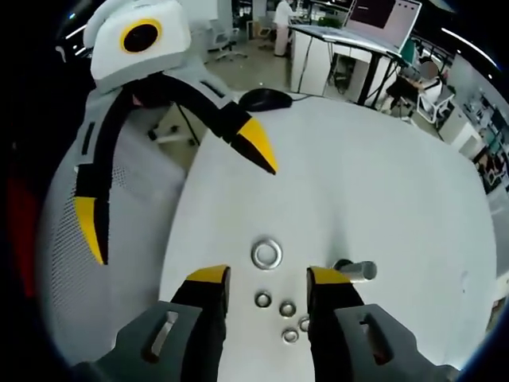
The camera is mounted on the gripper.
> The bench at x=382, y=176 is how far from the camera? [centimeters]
The bench at x=382, y=176 lies at roughly 23.5 cm from the camera.
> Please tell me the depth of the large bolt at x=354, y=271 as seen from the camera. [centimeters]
The large bolt at x=354, y=271 has a depth from the camera of 12.4 cm.
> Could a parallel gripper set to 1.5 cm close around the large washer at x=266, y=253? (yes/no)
No
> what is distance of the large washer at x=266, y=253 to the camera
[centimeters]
The camera sees the large washer at x=266, y=253 at a depth of 18.7 cm.
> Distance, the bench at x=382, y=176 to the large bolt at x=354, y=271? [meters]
The bench at x=382, y=176 and the large bolt at x=354, y=271 are 0.195 m apart.
